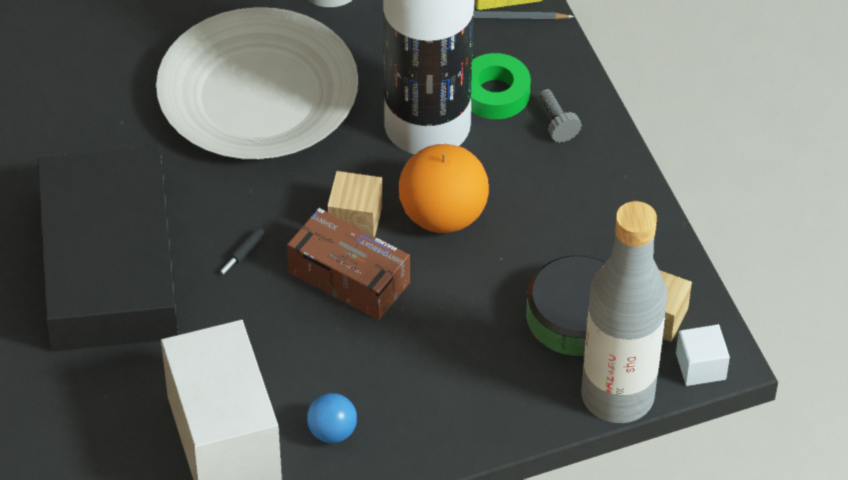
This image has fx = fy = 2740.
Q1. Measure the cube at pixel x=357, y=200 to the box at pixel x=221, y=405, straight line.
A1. 0.26 m.

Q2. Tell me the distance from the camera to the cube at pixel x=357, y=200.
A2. 2.32 m.

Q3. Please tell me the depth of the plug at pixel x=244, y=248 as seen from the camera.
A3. 2.33 m.

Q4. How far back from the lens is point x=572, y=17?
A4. 2.50 m.

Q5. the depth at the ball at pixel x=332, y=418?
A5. 2.19 m.

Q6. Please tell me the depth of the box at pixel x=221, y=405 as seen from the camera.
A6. 2.14 m.

